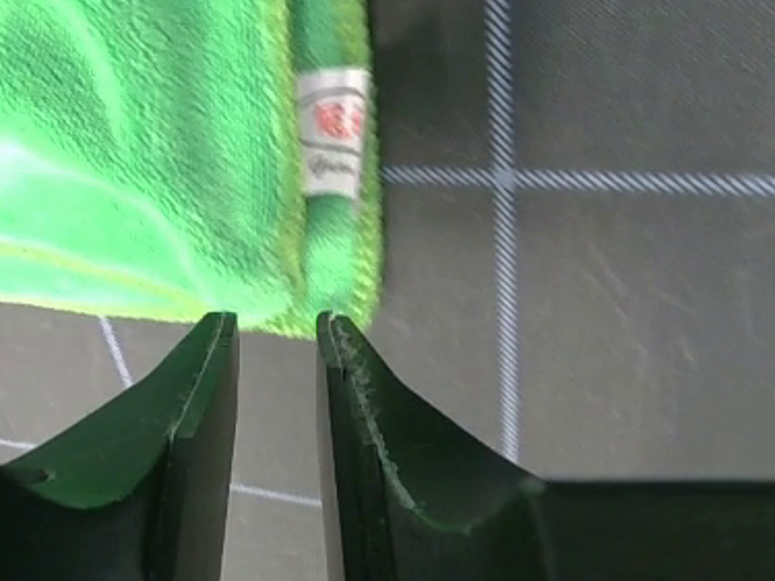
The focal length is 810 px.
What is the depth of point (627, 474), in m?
0.18
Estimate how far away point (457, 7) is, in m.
0.13
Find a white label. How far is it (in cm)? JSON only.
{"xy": [333, 96], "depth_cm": 14.5}
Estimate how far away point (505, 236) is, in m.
0.16
